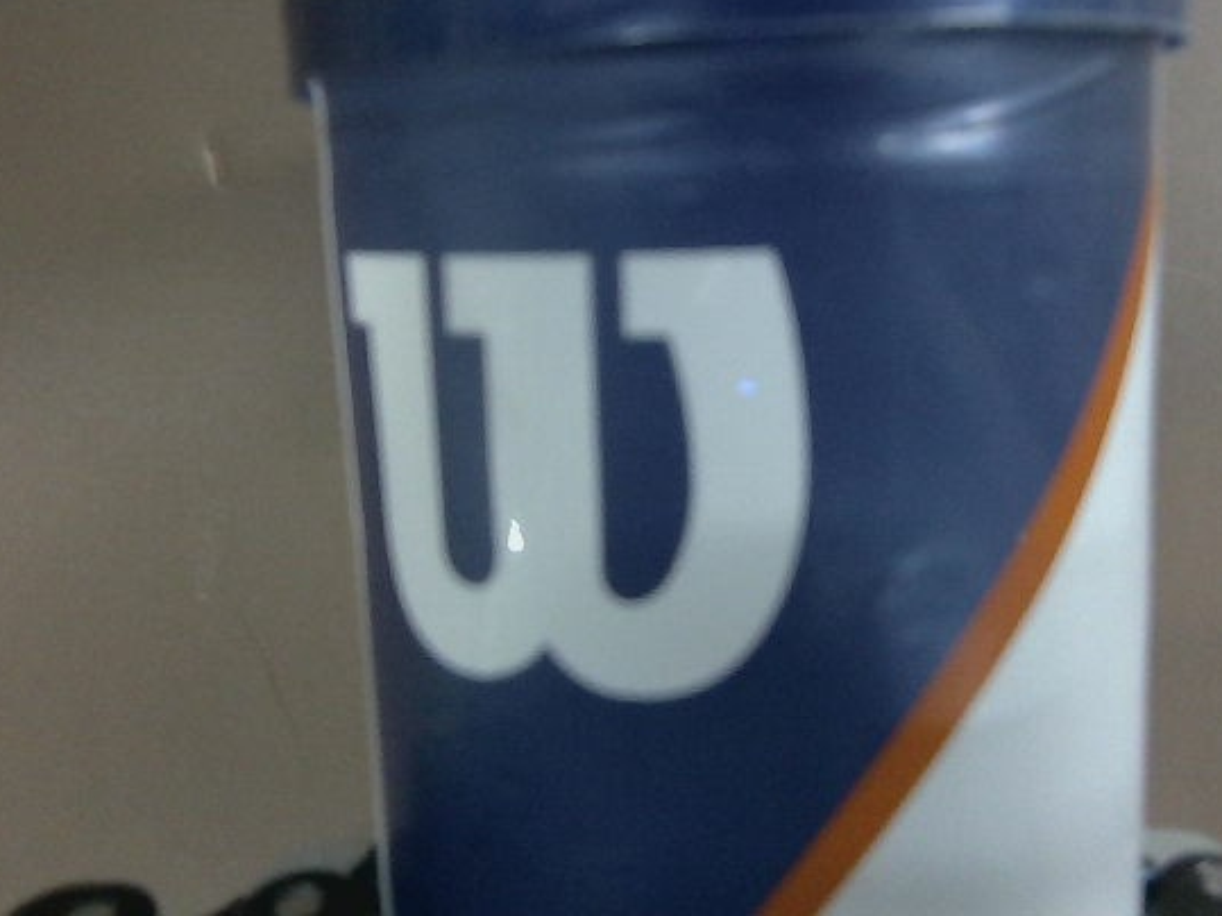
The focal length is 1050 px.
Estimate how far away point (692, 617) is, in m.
0.122
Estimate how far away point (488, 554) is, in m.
0.127
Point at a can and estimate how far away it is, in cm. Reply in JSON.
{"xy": [740, 168], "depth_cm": 12.2}
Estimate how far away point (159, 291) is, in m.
0.153
